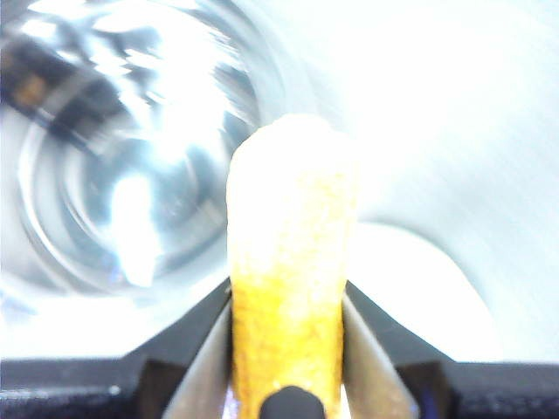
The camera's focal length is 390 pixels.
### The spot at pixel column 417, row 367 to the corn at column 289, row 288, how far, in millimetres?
36 mm

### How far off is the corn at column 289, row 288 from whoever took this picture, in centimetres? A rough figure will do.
10 cm

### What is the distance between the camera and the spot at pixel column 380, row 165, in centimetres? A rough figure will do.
38 cm

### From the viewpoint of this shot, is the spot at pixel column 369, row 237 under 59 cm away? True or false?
true

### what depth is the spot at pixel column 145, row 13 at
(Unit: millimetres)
295 mm

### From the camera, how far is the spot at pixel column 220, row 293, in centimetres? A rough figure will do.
11 cm

